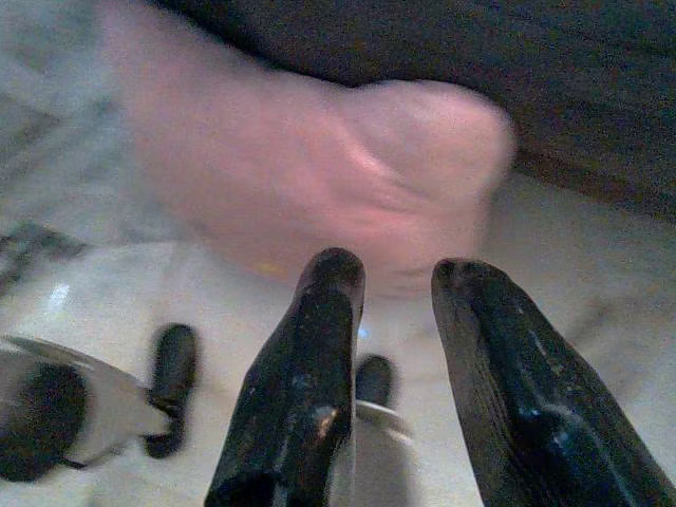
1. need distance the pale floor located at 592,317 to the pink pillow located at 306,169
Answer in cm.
48.6
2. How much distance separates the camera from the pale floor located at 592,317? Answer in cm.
60.7
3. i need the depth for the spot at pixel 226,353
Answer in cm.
64.8
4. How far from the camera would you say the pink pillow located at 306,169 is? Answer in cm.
37.0
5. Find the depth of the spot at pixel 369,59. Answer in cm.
32.8
